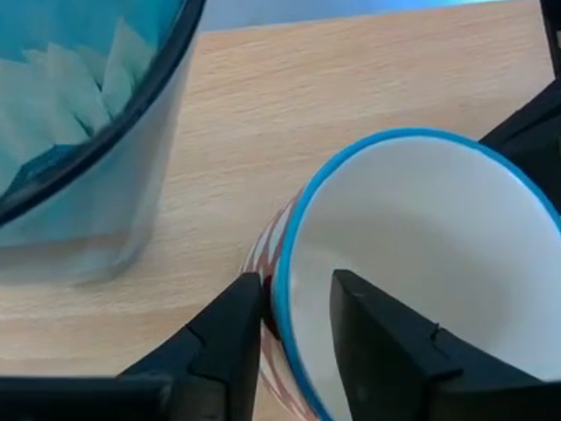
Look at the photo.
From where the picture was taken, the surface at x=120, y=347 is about 18.1cm away.
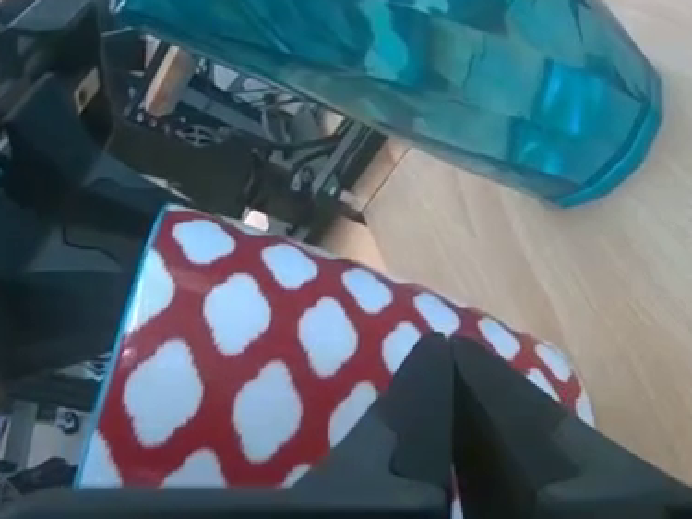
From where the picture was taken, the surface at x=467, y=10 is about 15.8cm away.
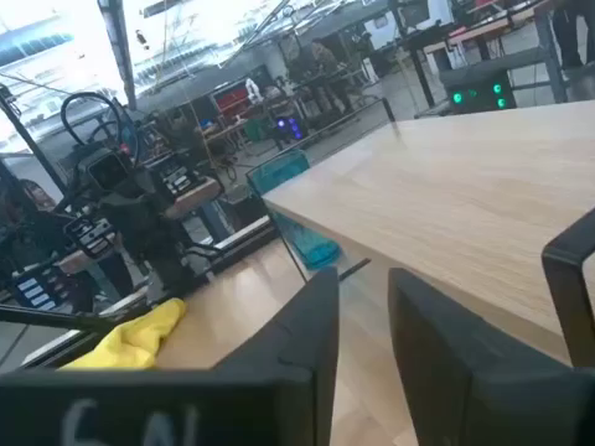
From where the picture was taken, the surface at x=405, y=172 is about 31.2cm away.
